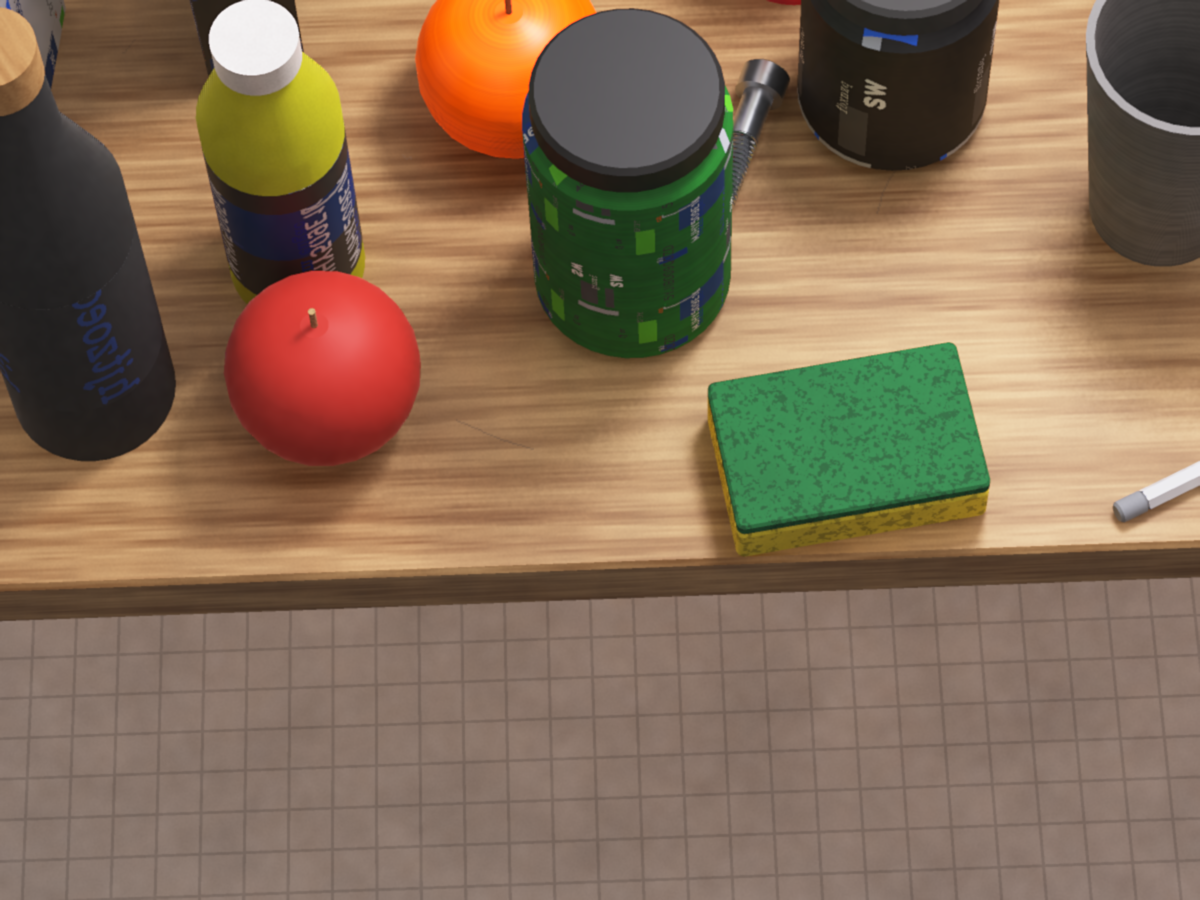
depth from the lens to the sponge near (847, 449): 134 cm.
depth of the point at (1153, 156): 131 cm.
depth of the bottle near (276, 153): 129 cm.
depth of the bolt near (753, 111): 141 cm.
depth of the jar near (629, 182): 127 cm.
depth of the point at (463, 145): 143 cm.
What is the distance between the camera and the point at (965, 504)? 134 cm.
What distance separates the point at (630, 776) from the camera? 199 cm.
